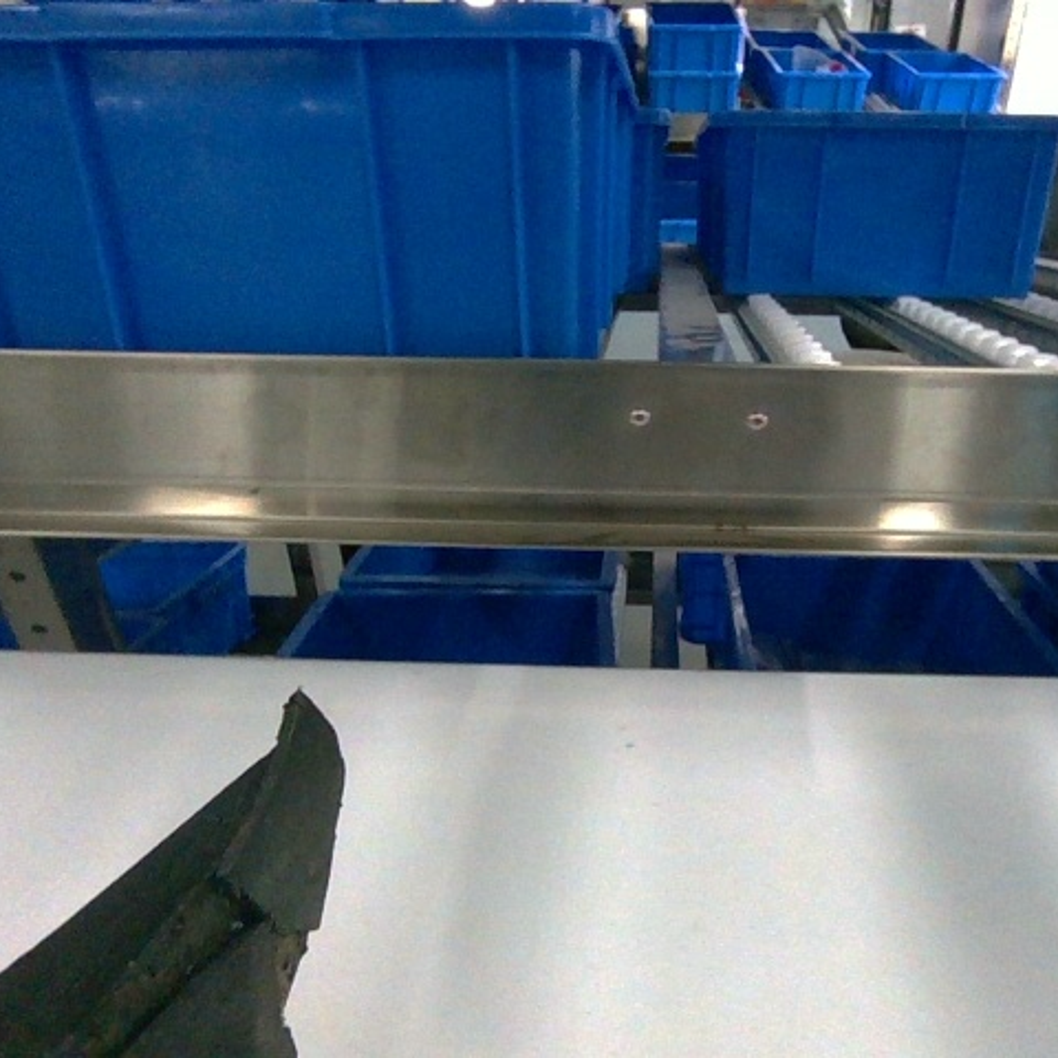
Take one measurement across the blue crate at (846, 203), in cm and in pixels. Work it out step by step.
True size ≈ 33.6 cm
Endpoints: (701, 201), (1044, 207)
Size in the image = √((1044 − 701)² + (207 − 201)²) = 343 px
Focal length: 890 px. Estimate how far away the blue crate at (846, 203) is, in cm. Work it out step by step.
Distance = focal length × true size ÷ size in the image = 890 × 33.6 ÷ 343 = 87.2 cm
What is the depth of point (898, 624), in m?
1.185
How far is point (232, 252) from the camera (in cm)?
41.4
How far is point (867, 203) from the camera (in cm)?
85.6
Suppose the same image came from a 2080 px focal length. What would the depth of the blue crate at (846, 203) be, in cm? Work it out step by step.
Distance = focal length × true size ÷ size in the image = 2080 × 33.6 ÷ 343 = 203.8 cm
